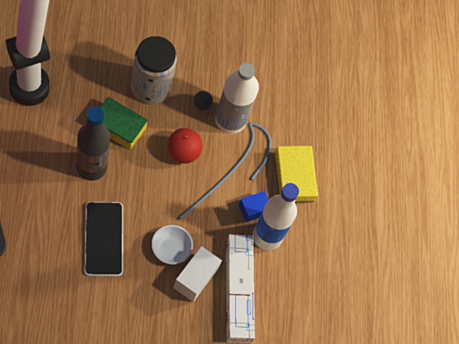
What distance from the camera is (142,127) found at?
7.057ft

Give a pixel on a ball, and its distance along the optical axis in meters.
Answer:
(203,100), 2.192 meters

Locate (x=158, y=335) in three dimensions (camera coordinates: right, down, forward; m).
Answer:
(-0.131, 0.302, 2.026)

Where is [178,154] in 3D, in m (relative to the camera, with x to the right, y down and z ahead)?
(-0.100, -0.034, 2.124)

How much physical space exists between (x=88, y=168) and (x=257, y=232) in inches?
13.54

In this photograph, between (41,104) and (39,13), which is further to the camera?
(41,104)

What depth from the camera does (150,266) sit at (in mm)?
2076

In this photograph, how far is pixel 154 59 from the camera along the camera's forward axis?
6.859 ft

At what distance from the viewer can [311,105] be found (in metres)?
2.267

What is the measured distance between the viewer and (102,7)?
2288mm

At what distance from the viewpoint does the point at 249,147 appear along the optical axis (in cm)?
220.1

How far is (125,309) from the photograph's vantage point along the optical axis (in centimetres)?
203.5

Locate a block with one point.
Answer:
(252, 206)

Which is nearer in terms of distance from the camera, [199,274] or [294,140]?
[199,274]

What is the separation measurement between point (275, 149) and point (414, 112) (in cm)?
31.6

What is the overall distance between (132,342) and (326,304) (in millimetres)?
380

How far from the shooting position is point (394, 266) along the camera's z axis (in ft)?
7.052

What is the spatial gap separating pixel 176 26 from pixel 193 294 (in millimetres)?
598

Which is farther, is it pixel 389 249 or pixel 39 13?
pixel 389 249
